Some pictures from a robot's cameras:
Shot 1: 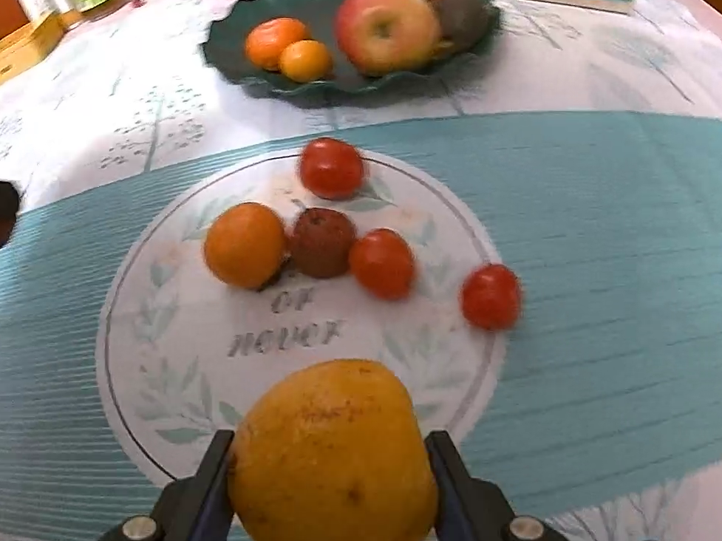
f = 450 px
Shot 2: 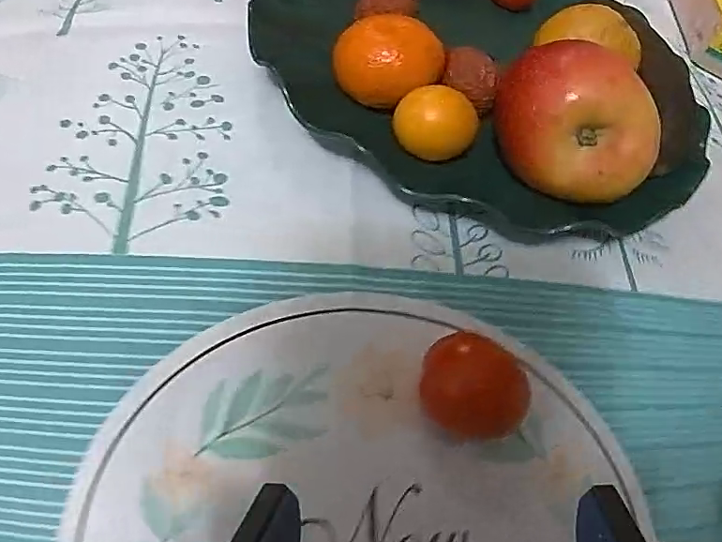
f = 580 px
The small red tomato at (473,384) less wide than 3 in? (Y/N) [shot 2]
Y
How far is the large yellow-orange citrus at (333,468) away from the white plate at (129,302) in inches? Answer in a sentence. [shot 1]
They're about 7.1 in apart.
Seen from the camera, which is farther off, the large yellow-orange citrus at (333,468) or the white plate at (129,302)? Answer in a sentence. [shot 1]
The white plate is further.
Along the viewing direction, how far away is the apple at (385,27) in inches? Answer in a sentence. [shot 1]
It's roughly 9.3 in from the lens.
